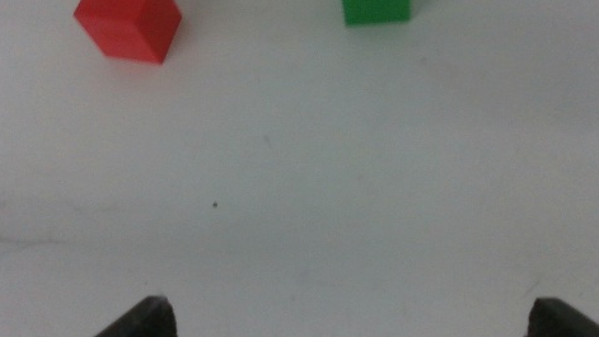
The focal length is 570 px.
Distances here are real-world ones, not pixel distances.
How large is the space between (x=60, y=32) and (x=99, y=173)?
13.5cm

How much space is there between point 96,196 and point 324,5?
22.8cm

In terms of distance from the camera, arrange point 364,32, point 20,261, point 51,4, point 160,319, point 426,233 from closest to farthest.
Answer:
point 160,319, point 426,233, point 20,261, point 364,32, point 51,4

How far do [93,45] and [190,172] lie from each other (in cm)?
14.6

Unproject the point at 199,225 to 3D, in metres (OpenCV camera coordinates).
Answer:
(-0.069, 0.039, 0.398)

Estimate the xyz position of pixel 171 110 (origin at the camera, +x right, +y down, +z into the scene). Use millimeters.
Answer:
(-97, -44, 442)

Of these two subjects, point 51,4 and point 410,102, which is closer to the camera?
point 410,102

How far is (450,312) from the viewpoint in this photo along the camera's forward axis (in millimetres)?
350

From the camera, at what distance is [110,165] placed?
1.403 ft

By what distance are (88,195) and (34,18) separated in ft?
0.564

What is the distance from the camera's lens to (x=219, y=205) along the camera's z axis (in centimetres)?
40.3

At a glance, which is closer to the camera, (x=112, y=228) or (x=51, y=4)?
(x=112, y=228)

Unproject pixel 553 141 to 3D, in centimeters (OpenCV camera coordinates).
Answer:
(17.2, -1.8, 38.4)

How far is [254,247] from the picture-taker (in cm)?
38.6

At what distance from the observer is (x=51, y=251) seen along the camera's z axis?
0.407 meters

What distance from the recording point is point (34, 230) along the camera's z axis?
1.360 ft

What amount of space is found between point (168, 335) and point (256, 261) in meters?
0.274

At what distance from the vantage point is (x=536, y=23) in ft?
1.401

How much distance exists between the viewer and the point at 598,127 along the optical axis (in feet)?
1.258

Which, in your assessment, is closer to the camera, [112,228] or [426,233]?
[426,233]

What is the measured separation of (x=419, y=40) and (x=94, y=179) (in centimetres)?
26.2

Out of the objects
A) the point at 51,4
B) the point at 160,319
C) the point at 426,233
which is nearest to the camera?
the point at 160,319

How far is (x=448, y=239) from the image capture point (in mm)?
368
